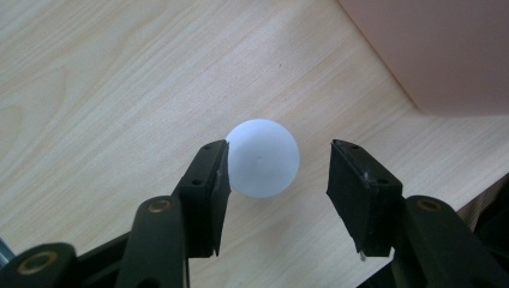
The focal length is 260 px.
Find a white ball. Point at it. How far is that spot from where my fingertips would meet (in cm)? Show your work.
Where the fingertips would meet: at (278, 159), depth ≈ 11.2 cm
White ball: at (264, 157), depth ≈ 12.9 cm
Forward = object depth - fingertip depth = 12.9 - 11.2 = 1.7 cm
Right of the fingertips ≈ -0.5 cm
Down from the fingertips ≈ 0.0 cm
Distance = √(forward² + right² + down²) = √(1.7² + (-0.5)² + 0.0²) = 1.8 cm
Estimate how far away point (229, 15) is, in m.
0.177
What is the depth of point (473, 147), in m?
0.184
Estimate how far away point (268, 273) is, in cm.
18.8
